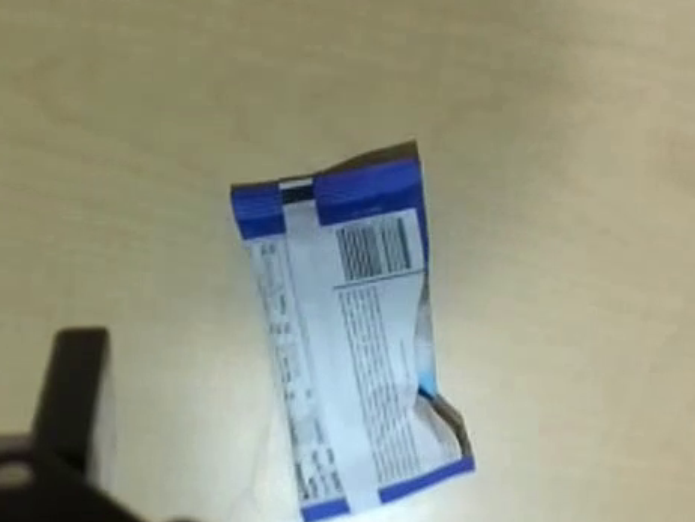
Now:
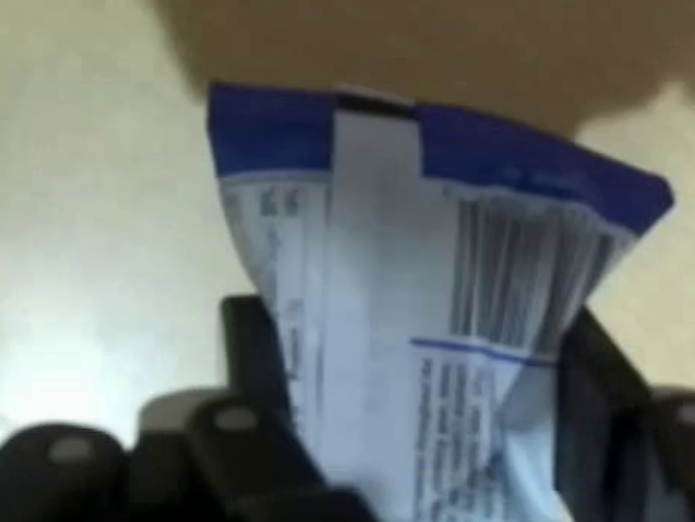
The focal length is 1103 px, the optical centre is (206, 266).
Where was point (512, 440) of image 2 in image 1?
moved
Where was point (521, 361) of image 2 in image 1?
moved
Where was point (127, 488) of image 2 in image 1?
on the gripper
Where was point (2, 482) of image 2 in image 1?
on the gripper
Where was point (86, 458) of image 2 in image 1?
on the gripper
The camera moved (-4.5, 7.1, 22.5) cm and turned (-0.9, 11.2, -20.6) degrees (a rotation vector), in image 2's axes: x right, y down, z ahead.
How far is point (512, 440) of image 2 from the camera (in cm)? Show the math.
Match in image 1: it moved, so can't triangulate
Estimated depth ≈ 15.9 cm
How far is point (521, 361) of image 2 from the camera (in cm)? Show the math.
Match in image 1: it moved, so can't triangulate
Estimated depth ≈ 15.8 cm
